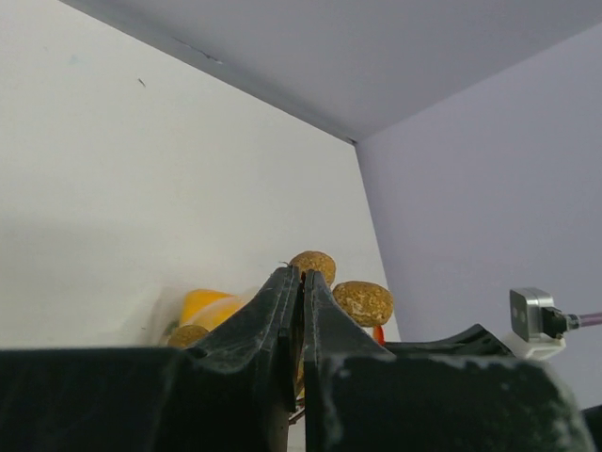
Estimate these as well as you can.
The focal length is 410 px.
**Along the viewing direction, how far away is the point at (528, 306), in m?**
0.337 m

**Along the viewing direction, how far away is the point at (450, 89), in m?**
0.895 m

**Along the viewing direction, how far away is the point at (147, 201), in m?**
0.502 m

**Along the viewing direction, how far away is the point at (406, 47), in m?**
0.753 m

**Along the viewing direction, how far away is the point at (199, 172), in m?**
0.586 m

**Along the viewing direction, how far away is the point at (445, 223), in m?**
0.880 m

